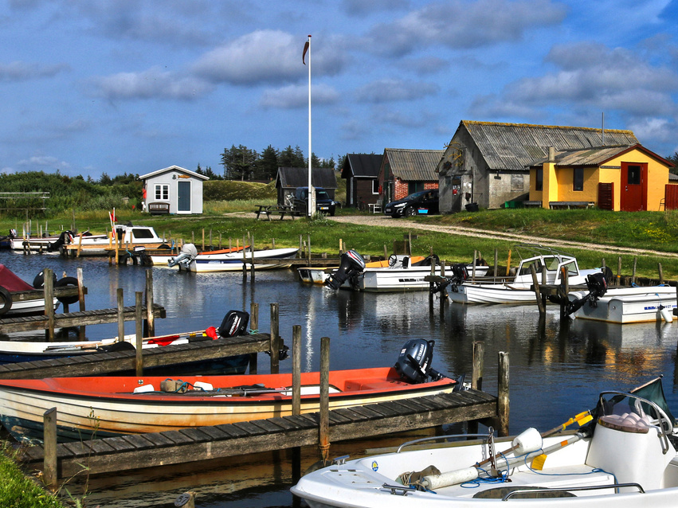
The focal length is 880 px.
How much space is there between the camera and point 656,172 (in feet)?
172

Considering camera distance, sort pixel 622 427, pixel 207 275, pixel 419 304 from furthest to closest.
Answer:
1. pixel 207 275
2. pixel 419 304
3. pixel 622 427

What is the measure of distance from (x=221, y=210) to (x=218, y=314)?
48.5 metres

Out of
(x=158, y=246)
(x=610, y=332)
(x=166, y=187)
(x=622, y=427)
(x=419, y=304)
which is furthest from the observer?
(x=166, y=187)

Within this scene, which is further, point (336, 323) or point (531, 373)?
point (336, 323)

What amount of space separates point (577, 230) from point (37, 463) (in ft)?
127

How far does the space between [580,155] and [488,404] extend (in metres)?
43.9

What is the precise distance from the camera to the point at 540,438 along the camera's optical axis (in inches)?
412

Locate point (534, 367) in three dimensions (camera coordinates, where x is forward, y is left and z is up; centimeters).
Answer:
(2186, -500, -290)

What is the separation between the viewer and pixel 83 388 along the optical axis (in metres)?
15.5

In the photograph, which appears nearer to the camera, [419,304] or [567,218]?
[419,304]

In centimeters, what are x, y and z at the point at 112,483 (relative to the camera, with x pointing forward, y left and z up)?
(1323, 327, -337)

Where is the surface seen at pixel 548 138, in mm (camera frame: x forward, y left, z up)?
(62423, -15174, 8428)

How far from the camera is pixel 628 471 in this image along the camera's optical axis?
9629 millimetres

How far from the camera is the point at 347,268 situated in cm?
3888

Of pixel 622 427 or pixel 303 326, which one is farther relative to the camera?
pixel 303 326

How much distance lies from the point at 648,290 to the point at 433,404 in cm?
1759

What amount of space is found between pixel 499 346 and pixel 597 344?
314cm

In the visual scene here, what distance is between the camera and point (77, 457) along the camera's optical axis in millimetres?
11452

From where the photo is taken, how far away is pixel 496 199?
58.4m

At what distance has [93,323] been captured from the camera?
85.7 feet

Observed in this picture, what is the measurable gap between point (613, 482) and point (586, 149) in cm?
5092

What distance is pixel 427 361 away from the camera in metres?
15.6
